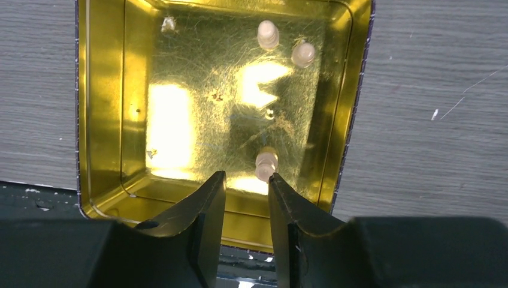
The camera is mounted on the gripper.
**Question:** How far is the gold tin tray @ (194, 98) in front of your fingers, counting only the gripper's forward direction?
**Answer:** 0.080 metres

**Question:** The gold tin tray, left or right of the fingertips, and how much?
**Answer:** left 0.041 metres

